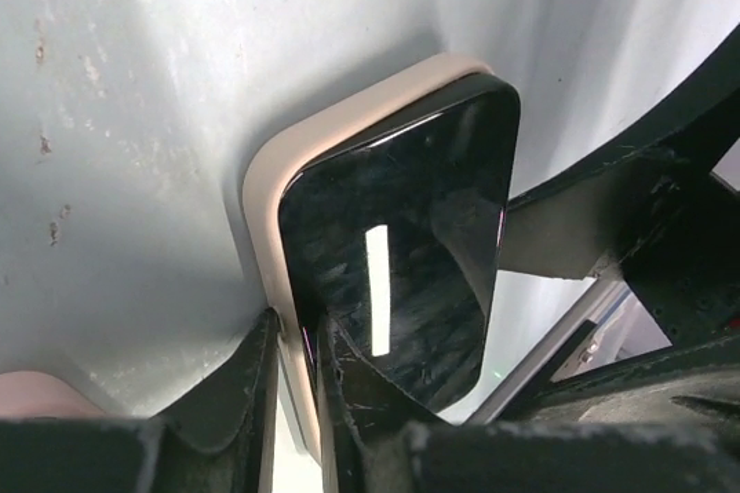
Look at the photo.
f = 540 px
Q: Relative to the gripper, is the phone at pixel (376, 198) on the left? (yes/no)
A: No.
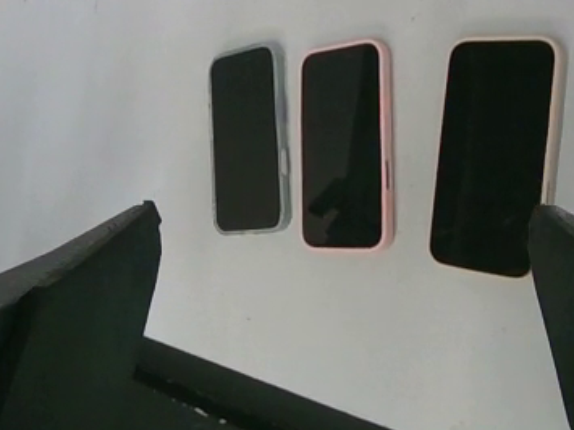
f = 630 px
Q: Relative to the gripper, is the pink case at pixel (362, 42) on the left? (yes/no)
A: No.
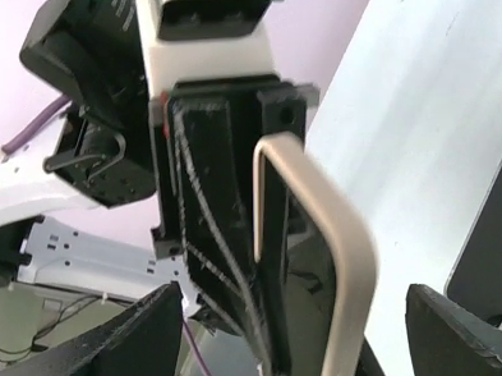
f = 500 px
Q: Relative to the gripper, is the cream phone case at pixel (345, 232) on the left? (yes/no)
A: No.
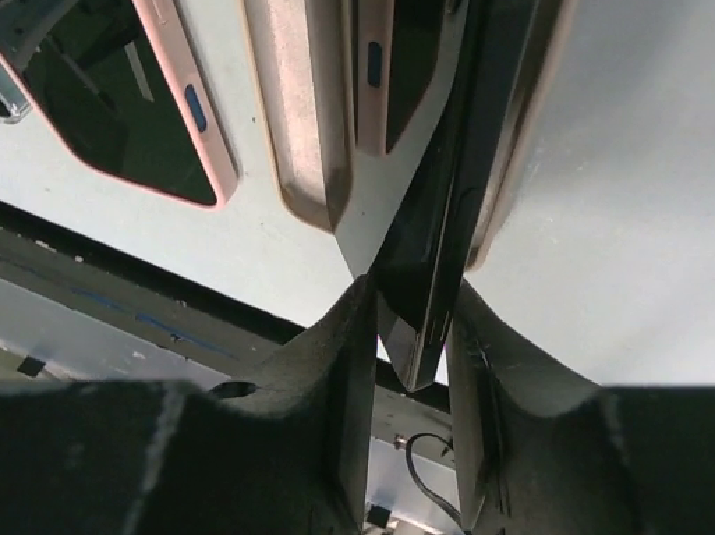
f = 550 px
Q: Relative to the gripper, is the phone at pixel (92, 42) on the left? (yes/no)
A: Yes.
